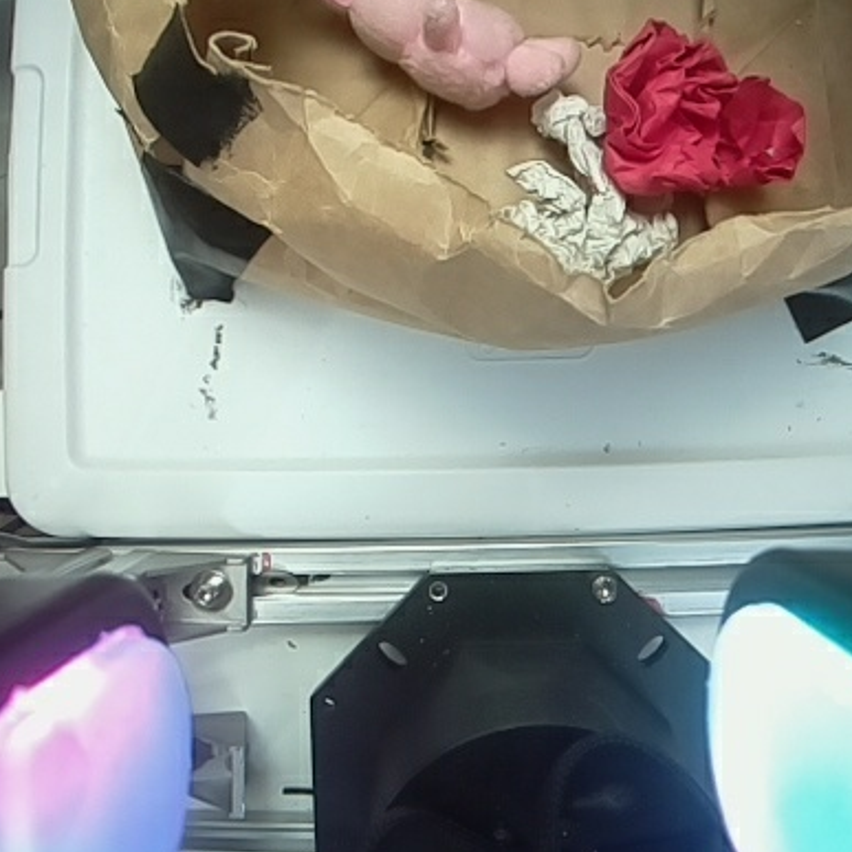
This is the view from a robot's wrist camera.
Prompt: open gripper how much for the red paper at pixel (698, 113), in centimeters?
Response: 6

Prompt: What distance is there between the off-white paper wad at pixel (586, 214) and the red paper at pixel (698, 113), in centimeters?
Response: 5

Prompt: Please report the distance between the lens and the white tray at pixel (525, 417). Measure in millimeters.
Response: 268

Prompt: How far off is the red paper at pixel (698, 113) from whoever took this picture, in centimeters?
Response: 23

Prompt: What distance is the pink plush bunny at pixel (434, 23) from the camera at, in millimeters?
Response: 239

